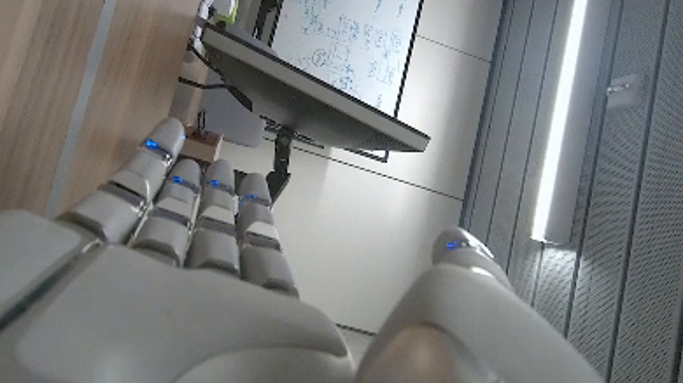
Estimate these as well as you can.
Q: How far from the camera would you say point (288,114) is?
A: 0.64 m
Q: Work out how far point (454,97) is from the camera's viewpoint.
A: 2.52 m
Q: Camera-to-point (370,301) range?
A: 2.41 m
Q: What's the camera-distance offset of point (443,123) beyond point (510,221)?
A: 0.37 m
Q: Is point (673,51) less than 0.8 m from the camera?
A: No
